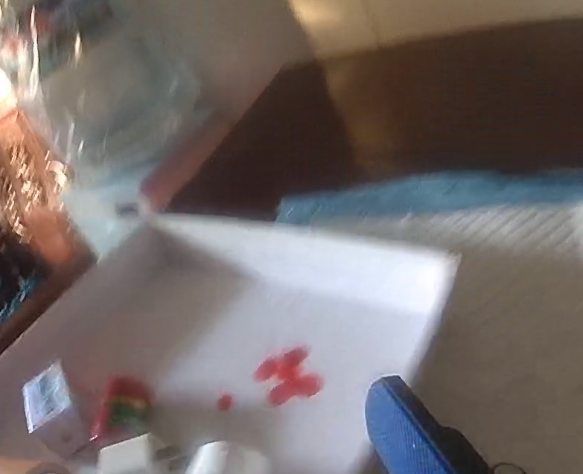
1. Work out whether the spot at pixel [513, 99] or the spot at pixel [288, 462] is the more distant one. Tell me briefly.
The spot at pixel [513, 99] is farther.
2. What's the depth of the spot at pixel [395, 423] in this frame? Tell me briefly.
Estimated at 0.099m.
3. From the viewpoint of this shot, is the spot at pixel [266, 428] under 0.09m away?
no
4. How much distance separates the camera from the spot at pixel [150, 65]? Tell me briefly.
Its depth is about 0.674m.
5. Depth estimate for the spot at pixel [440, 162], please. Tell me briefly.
Around 0.334m.
